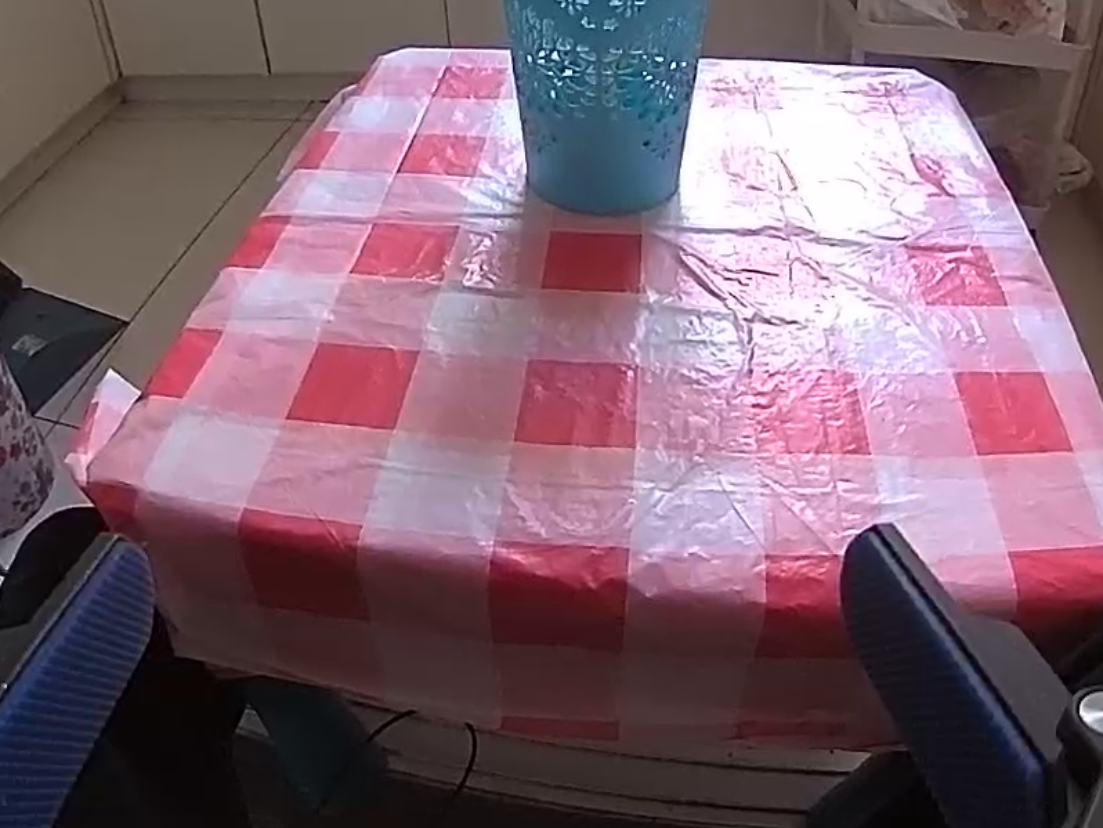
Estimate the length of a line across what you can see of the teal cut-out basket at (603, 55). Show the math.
Physical size ≈ 10.8 cm
Edge pixels: (511, 57), (694, 78)
Apparent size = sqrt((694 - 511)^2 + (78 - 57)^2) = 184 px
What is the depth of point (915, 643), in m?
0.091
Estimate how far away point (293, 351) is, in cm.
44.0
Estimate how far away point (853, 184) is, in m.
0.541
